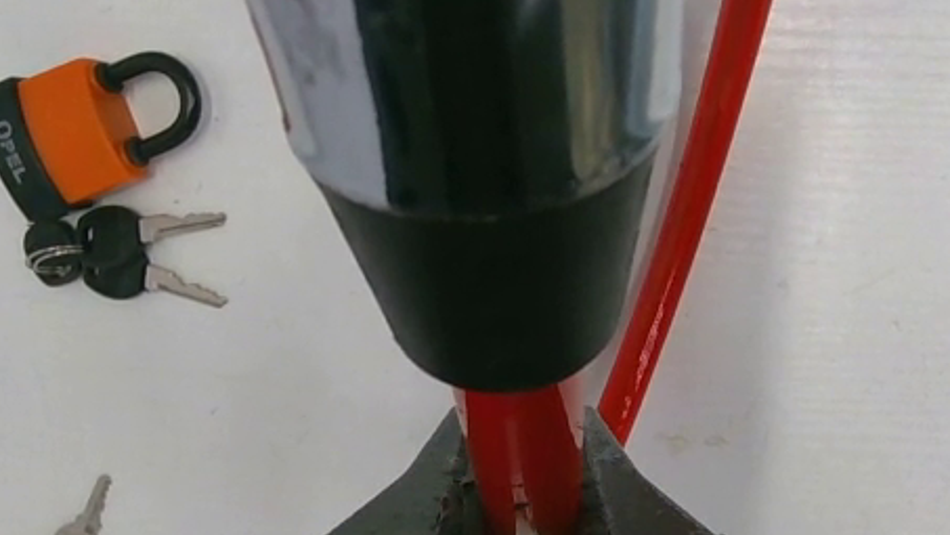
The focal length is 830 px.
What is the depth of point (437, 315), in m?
0.076
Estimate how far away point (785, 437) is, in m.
0.262
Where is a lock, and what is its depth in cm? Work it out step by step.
Location: (59, 129)
Endpoints: (70, 62), (119, 185)
Size in pixels = √((119 - 70)² + (185 - 62)²) = 132 px
True size ≈ 4.1 cm
Depth = focal length × true size / size in pixels = 830 × 4.1 / 132 = 25.8 cm
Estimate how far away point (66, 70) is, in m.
0.264
